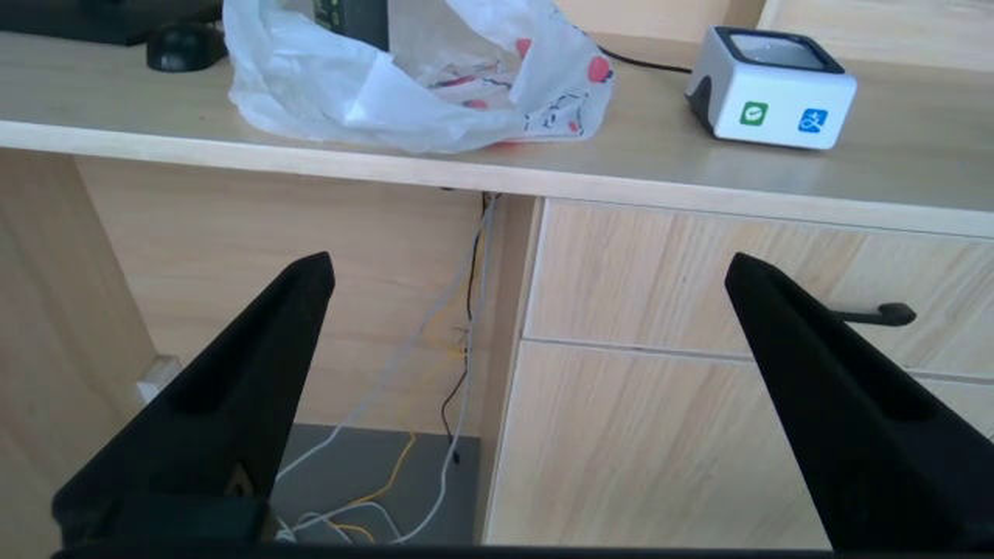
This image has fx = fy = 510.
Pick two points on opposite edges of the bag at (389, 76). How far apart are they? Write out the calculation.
Actual span ≈ 28.7 cm
Opposite edges: (235, 76), (612, 76)
Apparent span = 612 - 235 = 377 px
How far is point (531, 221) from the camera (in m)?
0.362
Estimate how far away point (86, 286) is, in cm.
86.1
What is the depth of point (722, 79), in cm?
38.3
